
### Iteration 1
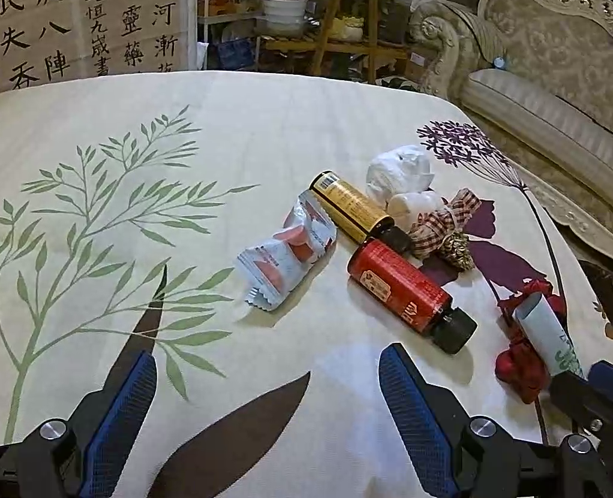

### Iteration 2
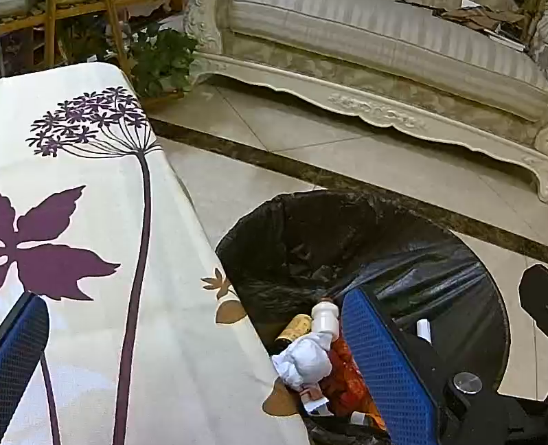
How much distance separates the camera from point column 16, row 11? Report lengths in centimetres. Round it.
Looks like 93 cm.
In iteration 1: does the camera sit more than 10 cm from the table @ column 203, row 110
yes
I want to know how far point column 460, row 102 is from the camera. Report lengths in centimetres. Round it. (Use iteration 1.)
Roughly 143 cm from the viewpoint.
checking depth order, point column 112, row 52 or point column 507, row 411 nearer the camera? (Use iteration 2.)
I'd say point column 507, row 411.
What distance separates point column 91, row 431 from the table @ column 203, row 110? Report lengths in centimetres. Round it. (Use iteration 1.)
Looks like 31 cm.
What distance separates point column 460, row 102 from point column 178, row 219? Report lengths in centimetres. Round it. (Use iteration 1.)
Roughly 157 cm.
